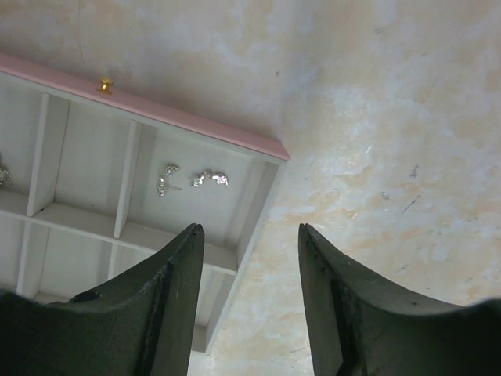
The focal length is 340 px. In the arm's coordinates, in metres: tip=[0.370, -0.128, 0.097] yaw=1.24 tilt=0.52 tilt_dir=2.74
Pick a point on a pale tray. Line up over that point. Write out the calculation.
Pale tray: at (257, 205)
Spot straight below the gripper: (245, 174)
Offset right in the image ~ 0.008 m
Offset up in the image ~ -0.016 m
Image right, in the arm's axes = (cos(yaw), sin(yaw)) = (cos(1.24), sin(1.24)) = (0.325, 0.946)
Image up, in the arm's axes = (-sin(yaw), cos(yaw)) = (-0.946, 0.325)
Move = offset right * image right + offset up * image up = 0.008 * (0.325, 0.946) + (-0.016) * (-0.946, 0.325) = (0.018, 0.002) m
Target = tip + move = (0.370, -0.128) + (0.018, 0.002) = (0.388, -0.126) m
Length of the move = sqrt(0.018**2 + 0.002**2) = 0.018 m
Lined up before the move (within 0.02 m)? 0.018 < 0.02, so yes
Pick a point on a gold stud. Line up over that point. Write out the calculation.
Gold stud: at (103, 84)
Spot straight below the gripper: (245, 174)
Offset right in the image ~ -0.079 m
Offset up in the image ~ 0.060 m
Image right, in the arm's axes = (cos(yaw), sin(yaw)) = (cos(1.24), sin(1.24)) = (0.325, 0.946)
Image up, in the arm's axes = (-sin(yaw), cos(yaw)) = (-0.946, 0.325)
Move = offset right * image right + offset up * image up = -0.079 * (0.325, 0.946) + 0.060 * (-0.946, 0.325) = (-0.082, -0.055) m
Target = tip + move = (0.370, -0.128) + (-0.082, -0.055) = (0.288, -0.183) m
Length of the move = sqrt((-0.082)**2 + (-0.055)**2) = 0.099 m
Lined up before the move (within 0.02 m)? 0.099 >= 0.02, so no
